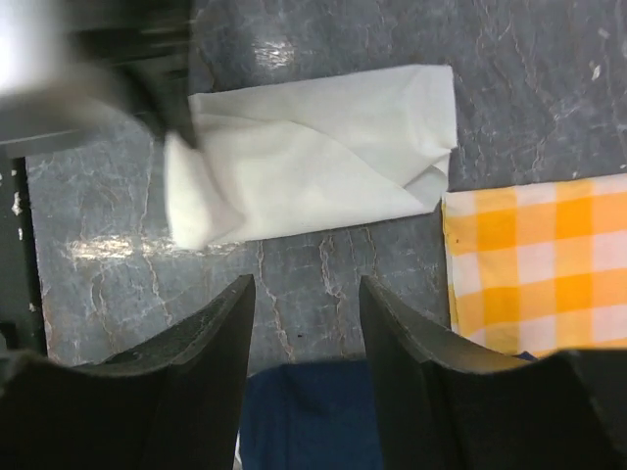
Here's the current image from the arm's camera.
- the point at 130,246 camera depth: 23 centimetres
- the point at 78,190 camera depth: 23 centimetres
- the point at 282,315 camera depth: 25 centimetres
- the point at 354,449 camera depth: 23 centimetres
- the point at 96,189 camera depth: 23 centimetres
